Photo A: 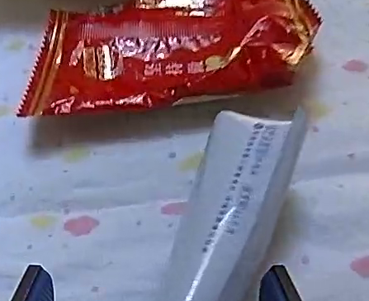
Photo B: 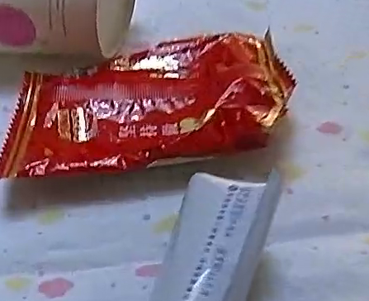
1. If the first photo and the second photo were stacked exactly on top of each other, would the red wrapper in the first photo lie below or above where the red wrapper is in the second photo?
above
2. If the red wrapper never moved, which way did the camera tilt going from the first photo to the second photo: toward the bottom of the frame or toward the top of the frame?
toward the top of the frame
